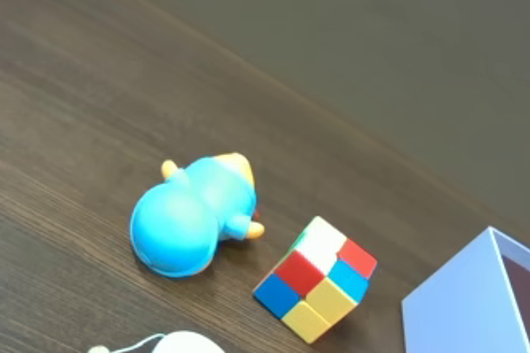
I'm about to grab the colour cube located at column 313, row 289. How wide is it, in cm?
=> I'd put it at 6.8 cm.
